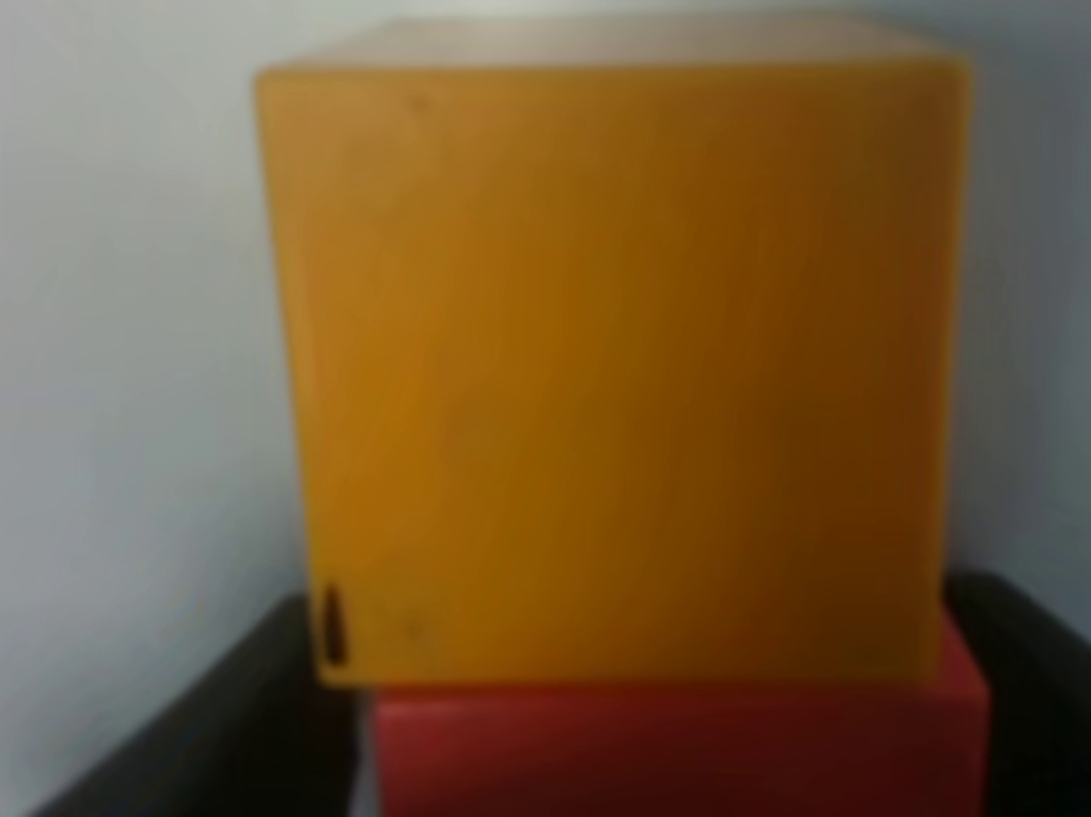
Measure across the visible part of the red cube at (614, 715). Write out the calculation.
Real span ~ 4.6 cm
Endpoints: (374, 715), (988, 715)
Apparent span = 988 - 374 = 614 px
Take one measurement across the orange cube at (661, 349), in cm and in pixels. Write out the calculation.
Real span ~ 4.5 cm
Endpoints: (290, 352), (950, 347)
Apparent span = sqrt((950 - 290)**2 + (352 - 347)**2) = 660 px
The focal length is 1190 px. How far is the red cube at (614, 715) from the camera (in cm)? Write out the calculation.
Distance from the camera = focal length * real span / apparent span = 1190 * 4.6 / 614 = 8.9 cm
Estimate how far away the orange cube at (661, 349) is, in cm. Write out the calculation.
Distance from the camera = focal length * real span / apparent span = 1190 * 4.5 / 660 = 8.1 cm
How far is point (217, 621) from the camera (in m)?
0.130
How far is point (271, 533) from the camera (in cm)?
12.7
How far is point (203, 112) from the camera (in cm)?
11.4
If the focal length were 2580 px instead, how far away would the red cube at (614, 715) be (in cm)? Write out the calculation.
Distance from the camera = focal length * real span / apparent span = 2580 * 4.6 / 614 = 19.3 cm
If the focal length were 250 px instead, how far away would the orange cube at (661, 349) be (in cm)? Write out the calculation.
Distance from the camera = focal length * real span / apparent span = 250 * 4.5 / 660 = 1.7 cm
